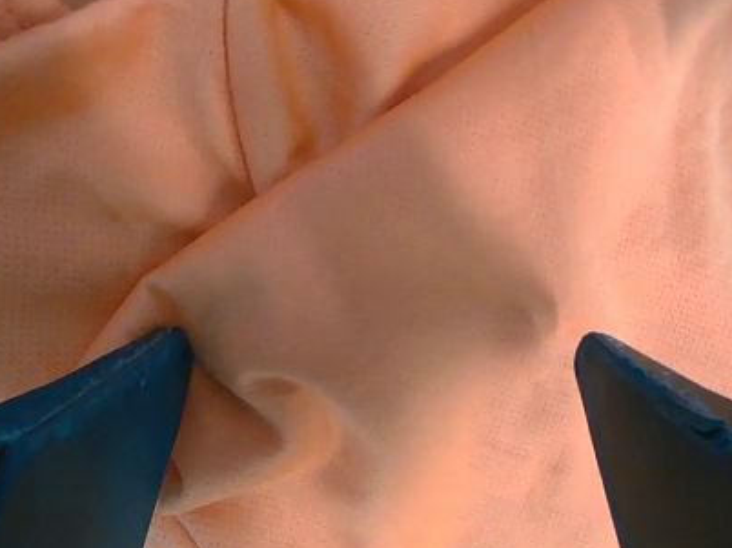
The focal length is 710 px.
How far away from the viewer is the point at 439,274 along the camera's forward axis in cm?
14.7

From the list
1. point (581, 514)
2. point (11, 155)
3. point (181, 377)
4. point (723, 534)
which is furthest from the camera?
point (581, 514)

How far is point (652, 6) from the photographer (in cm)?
15.3

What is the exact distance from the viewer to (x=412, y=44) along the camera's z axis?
0.470 ft

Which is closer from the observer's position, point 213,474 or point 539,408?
point 213,474

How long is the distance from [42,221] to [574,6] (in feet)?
0.374

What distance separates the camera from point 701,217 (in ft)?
0.570

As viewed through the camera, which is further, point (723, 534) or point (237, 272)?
point (237, 272)

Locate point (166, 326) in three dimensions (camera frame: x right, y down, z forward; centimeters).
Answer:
(-4.0, 1.1, 14.4)

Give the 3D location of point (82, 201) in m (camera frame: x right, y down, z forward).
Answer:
(-0.052, -0.013, 0.130)

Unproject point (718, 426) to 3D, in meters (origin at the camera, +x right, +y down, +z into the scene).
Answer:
(0.047, 0.020, 0.093)

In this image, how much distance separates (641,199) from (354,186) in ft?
0.241

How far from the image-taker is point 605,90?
15.0cm

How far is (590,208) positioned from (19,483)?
0.123 metres

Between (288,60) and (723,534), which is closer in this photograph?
(723,534)

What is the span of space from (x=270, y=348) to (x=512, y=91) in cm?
7.1

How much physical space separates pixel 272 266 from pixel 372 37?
5.0 cm

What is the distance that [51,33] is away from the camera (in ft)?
0.394

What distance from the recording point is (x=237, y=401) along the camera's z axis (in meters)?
0.144

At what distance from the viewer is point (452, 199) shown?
0.143 metres

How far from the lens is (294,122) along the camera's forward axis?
0.462ft

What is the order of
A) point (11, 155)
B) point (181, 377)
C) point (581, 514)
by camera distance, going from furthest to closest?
point (581, 514)
point (181, 377)
point (11, 155)
